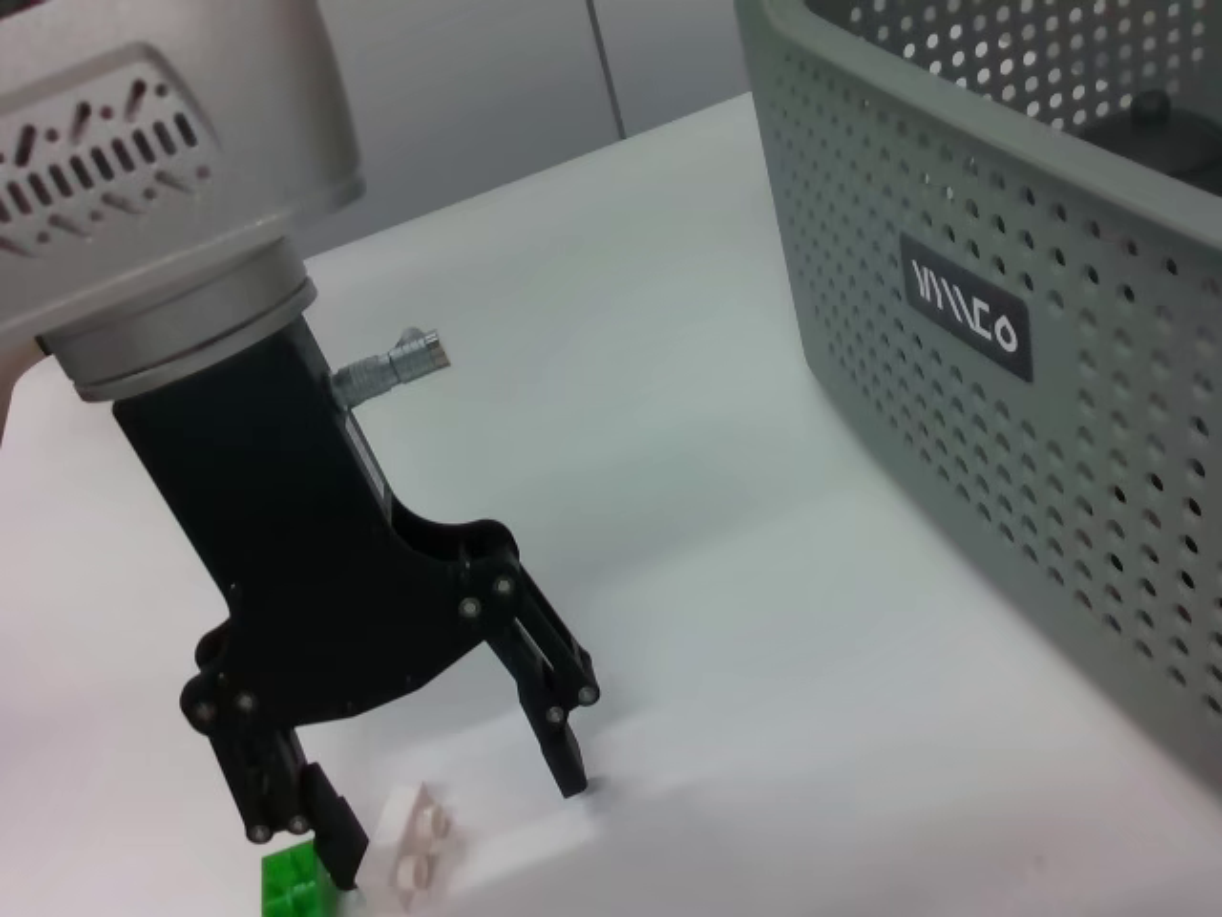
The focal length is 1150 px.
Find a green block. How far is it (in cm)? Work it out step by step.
Pixel: (296, 885)
Endpoints: (260, 878), (329, 878)
Size in pixels = 329 − 260 = 69 px
Actual size ≈ 1.9 cm
Depth = focal length × actual size ÷ size in pixels = 1150 × 1.9 ÷ 69 = 31.7 cm
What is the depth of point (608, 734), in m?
0.350
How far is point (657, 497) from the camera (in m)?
0.433
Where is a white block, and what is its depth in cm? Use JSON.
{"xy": [422, 837], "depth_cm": 32.7}
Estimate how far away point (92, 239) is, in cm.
20.9
